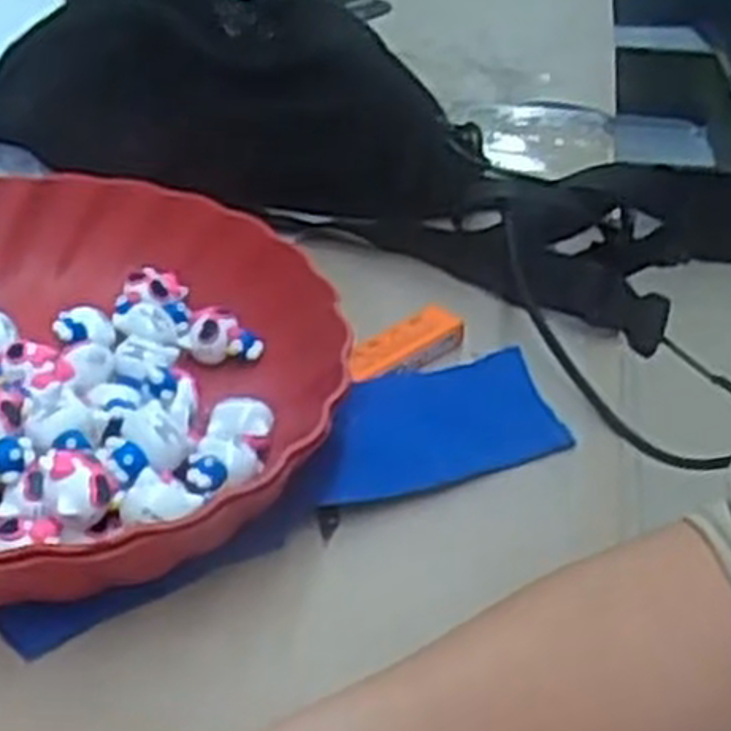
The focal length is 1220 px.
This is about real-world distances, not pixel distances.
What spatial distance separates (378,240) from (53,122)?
18.1 cm

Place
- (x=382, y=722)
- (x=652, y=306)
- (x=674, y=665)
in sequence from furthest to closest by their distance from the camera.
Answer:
1. (x=652, y=306)
2. (x=674, y=665)
3. (x=382, y=722)

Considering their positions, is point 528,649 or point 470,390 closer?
point 528,649

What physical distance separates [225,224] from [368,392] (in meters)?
0.109

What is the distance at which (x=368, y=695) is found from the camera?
1.136 ft

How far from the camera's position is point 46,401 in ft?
1.530

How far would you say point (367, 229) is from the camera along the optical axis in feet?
2.174

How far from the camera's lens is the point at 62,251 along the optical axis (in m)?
0.583

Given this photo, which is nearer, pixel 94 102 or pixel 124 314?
pixel 124 314

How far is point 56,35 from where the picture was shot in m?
0.621

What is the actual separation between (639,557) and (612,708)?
0.056 m

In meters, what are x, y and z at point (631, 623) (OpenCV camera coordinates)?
(0.080, 0.077, 0.375)

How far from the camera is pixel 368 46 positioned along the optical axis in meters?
0.651

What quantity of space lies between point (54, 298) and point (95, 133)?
0.097 meters

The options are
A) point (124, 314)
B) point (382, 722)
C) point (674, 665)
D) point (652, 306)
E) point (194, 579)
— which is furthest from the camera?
point (652, 306)

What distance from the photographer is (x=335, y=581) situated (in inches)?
18.33

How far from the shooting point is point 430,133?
25.44 inches

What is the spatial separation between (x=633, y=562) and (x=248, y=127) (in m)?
0.332

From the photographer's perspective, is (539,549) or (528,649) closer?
(528,649)

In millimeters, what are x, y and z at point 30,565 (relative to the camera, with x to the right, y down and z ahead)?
(-108, 64, 393)

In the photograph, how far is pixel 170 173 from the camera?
0.644 metres

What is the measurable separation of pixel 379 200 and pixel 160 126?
12.5 centimetres

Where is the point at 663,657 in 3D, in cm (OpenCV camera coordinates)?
(8.8, 8.6, 37.2)
